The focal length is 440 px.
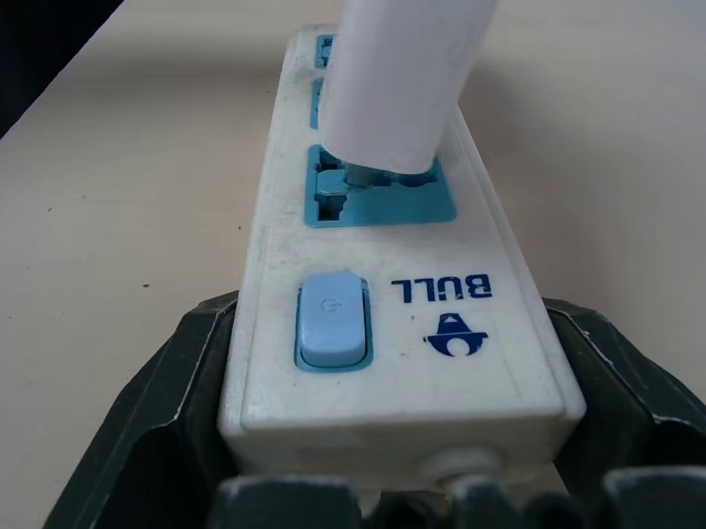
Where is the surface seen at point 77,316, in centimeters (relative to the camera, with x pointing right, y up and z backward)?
(-7.5, -1.4, -12.0)

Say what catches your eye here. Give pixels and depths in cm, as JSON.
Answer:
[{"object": "charger", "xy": [404, 77], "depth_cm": 6.9}, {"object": "pale blue switch", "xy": [331, 320], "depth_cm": 6.9}]

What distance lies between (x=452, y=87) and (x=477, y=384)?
4.7 centimetres

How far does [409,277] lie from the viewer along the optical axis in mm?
77

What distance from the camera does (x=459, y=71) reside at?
0.07 metres

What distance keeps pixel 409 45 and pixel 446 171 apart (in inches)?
1.45

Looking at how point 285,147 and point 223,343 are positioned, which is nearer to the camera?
point 223,343

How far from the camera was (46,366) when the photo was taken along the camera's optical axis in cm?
10.8

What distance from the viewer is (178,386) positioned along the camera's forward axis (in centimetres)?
6.0

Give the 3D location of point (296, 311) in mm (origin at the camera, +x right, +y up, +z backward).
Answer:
(-8, -8, -73)

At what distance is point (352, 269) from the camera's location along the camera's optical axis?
0.259 feet

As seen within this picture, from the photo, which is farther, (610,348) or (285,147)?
(285,147)

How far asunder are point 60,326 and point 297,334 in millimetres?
85

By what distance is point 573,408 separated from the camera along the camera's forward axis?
0.06m

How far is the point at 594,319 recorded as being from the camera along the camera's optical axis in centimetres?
7.2

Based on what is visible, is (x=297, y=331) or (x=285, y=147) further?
(x=285, y=147)

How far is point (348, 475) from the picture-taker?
69mm
